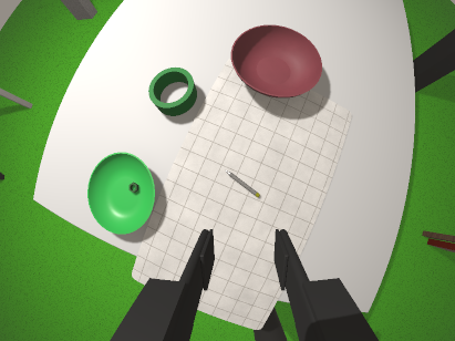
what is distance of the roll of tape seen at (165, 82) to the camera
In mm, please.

425

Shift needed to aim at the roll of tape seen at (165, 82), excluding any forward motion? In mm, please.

177 left and 210 up

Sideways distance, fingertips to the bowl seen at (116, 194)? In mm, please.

282 left

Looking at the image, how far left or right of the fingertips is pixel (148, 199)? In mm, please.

196 left

